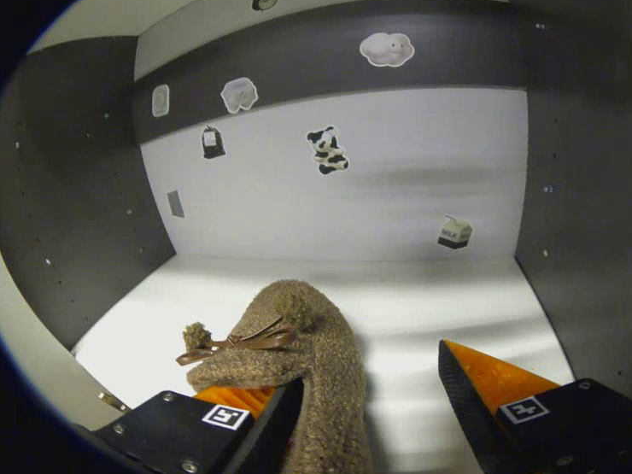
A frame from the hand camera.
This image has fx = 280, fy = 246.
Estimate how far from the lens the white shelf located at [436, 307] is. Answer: It's roughly 24.7 centimetres from the lens.
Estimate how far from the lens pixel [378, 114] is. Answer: It's roughly 24.7 centimetres from the lens.
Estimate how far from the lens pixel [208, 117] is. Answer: It's roughly 30.0 centimetres from the lens.
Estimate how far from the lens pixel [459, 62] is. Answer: It's roughly 19.0 centimetres from the lens.
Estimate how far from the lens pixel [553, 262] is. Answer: It's roughly 17.6 centimetres from the lens.
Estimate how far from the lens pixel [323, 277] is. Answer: It's roughly 33.3 centimetres from the lens.
